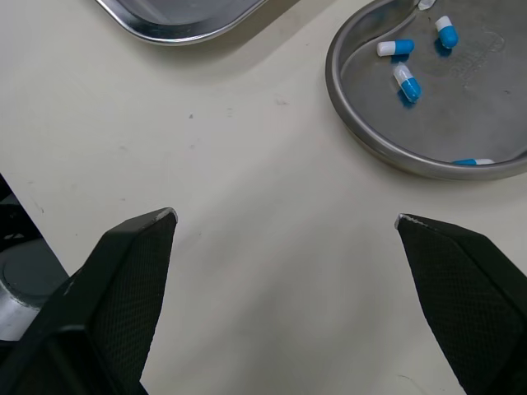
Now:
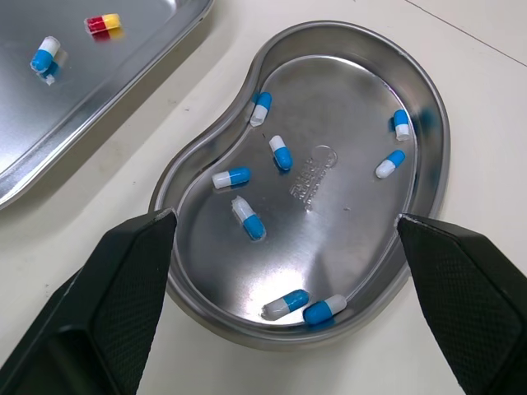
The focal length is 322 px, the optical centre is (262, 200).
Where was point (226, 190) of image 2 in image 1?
[386, 60]
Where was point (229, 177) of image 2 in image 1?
[394, 46]
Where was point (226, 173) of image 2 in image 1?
[392, 42]
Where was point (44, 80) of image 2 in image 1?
out of view
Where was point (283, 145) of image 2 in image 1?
[450, 24]
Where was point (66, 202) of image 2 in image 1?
[252, 52]
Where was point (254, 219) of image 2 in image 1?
[413, 81]
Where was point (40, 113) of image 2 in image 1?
out of view
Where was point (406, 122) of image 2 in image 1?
out of view
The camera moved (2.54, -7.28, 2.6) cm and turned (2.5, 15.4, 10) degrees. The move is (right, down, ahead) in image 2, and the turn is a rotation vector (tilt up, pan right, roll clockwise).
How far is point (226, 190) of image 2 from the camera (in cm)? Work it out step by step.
Same point in image 1: (386, 60)
Lens distortion: small
Corrected for the turn = (386, 60) rotated by (-2.5, -15.4, -10) degrees = (270, 73)
Shift in y = 73 − 190 = -117 px
Pixels from centre = 73 − 200 = -127 px
Depth = (focal length × move down − pixels from centre × move ahead) / shift = (322 × (-7.28) − (-127) × 2.6) / (-117) = (-2344.16 − (-330.2)) / (-117) = -2013.96 / (-117) = 17.2 cm
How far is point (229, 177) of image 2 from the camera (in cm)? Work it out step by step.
Same point in image 1: (394, 46)
Lens distortion: small
Corrected for the turn = (394, 46) rotated by (-2.5, -15.4, -10) degrees = (275, 59)
Shift in y = 59 − 177 = -118 px
Pixels from centre = 59 − 200 = -141 px
Depth = (focal length × move down − pixels from centre × move ahead) / shift = (322 × (-7.28) − (-141) × 2.6) / (-118) = (-2344.16 − (-366.6)) / (-118) = -1977.56 / (-118) = 16.8 cm
